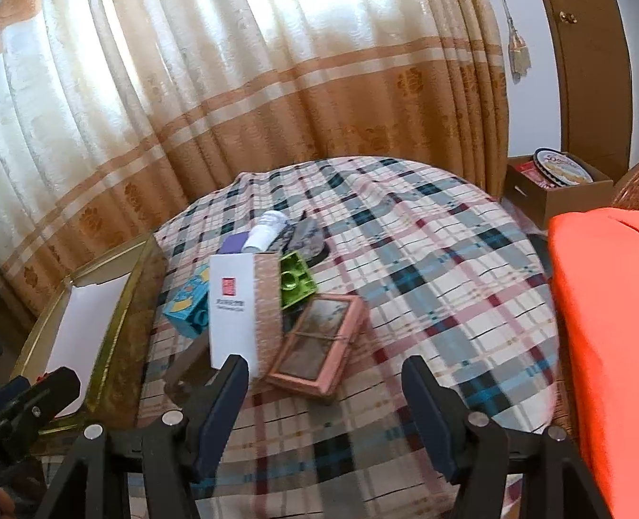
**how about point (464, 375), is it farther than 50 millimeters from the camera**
Yes.

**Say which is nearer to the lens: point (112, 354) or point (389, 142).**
point (112, 354)

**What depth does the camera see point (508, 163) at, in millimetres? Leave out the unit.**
804

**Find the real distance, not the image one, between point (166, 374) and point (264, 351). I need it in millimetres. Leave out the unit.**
79

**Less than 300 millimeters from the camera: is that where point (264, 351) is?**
Yes.

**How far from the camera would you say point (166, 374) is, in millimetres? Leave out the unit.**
174

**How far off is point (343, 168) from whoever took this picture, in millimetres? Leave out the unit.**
408

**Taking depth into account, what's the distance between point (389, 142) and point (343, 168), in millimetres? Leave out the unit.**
399

